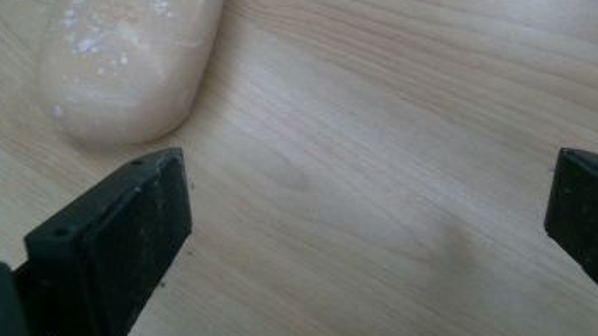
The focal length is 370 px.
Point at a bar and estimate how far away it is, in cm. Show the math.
Position in the image: (133, 33)
Opposite edges: (54, 9), (207, 60)
Size in the image = sqrt((207 - 54)**2 + (60 - 9)**2) = 161 px
True size ~ 5.4 cm
Distance = focal length * true size / size in the image = 370 * 5.4 / 161 = 12.4 cm
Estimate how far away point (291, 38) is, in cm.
15.1
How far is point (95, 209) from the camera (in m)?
0.062
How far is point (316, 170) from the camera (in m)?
0.131
